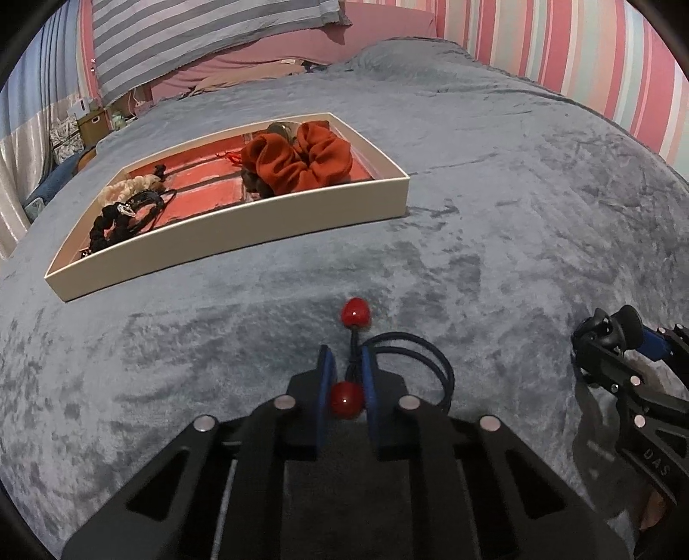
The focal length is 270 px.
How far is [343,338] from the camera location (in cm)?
13.5

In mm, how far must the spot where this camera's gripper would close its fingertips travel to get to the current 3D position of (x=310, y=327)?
23

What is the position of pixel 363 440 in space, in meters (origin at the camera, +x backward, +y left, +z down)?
(-0.102, -0.008, 0.069)

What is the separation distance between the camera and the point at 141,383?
10.8 centimetres

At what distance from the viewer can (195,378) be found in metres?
0.115

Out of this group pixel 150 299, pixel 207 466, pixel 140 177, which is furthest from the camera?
pixel 140 177

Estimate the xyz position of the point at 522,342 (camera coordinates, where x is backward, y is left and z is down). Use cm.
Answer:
(-13.0, -10.5, 3.5)

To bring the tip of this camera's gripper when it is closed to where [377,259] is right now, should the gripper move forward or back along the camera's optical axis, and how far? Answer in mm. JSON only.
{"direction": "forward", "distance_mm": 42}

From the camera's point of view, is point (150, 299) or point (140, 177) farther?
point (140, 177)

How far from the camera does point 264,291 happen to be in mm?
153

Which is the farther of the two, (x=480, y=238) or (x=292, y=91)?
(x=292, y=91)

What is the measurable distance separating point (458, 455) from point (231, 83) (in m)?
1.652

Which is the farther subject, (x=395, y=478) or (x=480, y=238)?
(x=480, y=238)

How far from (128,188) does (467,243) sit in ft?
1.150

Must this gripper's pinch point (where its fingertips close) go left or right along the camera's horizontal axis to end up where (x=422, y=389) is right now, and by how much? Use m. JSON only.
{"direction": "right", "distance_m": 0.037}

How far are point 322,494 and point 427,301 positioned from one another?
11.7cm

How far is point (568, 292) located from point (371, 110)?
483 mm

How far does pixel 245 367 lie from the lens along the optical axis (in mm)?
121

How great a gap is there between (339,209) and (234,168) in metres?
0.179

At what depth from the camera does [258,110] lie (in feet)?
1.624

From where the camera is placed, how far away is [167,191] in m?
0.249

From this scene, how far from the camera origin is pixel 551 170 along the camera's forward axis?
0.262m

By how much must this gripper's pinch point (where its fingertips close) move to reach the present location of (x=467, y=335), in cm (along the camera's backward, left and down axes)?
(-0.5, -6.8, -0.5)

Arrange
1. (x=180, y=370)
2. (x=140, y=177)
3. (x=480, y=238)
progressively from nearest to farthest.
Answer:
(x=180, y=370) → (x=480, y=238) → (x=140, y=177)

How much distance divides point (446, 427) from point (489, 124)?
521mm

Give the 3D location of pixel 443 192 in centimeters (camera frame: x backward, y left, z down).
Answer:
(-23.3, -9.4, -8.6)

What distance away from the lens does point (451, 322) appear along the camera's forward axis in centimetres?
14.2
